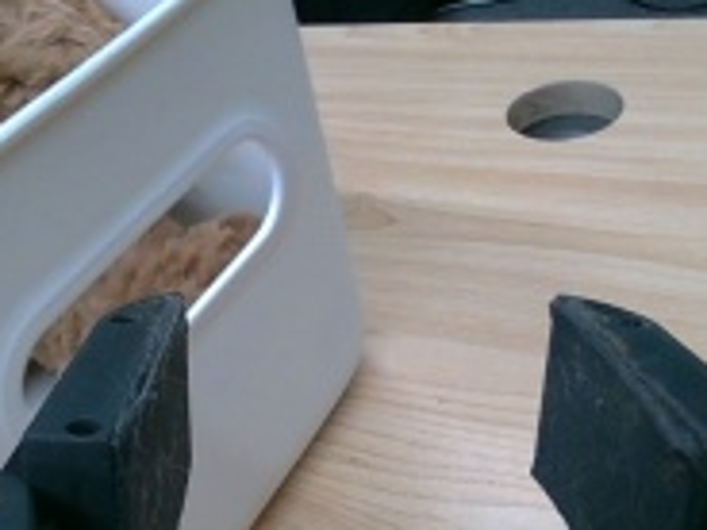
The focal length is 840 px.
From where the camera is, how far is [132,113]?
0.158 meters

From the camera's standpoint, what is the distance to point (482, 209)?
34.1 cm

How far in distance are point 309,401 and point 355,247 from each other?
0.355 ft

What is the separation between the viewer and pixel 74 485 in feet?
0.238

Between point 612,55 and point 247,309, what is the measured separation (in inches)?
10.97

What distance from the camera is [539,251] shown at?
1.027ft

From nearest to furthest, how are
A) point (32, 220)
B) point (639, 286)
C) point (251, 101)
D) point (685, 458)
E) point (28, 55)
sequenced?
point (685, 458), point (32, 220), point (251, 101), point (28, 55), point (639, 286)

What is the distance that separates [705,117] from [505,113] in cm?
8.3

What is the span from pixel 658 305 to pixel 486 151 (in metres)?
0.118

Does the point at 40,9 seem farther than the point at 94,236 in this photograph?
Yes

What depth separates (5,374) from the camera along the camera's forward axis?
0.144 m

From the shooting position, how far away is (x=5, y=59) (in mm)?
222

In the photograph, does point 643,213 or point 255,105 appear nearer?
point 255,105

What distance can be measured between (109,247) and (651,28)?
34.4 centimetres

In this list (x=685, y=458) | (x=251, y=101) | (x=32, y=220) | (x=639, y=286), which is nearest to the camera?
(x=685, y=458)

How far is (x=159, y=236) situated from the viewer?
0.271 meters

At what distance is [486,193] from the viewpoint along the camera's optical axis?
1.141 ft

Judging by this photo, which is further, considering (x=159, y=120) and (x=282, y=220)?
(x=282, y=220)

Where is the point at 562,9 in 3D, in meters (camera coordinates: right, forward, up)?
(0.443, 1.869, 0.542)

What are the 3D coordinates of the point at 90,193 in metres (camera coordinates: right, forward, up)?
(-0.049, 0.152, 0.013)

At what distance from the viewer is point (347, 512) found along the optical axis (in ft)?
0.784

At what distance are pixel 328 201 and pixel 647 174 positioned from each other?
163 mm

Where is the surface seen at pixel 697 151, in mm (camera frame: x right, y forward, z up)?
(134, 341, 44)
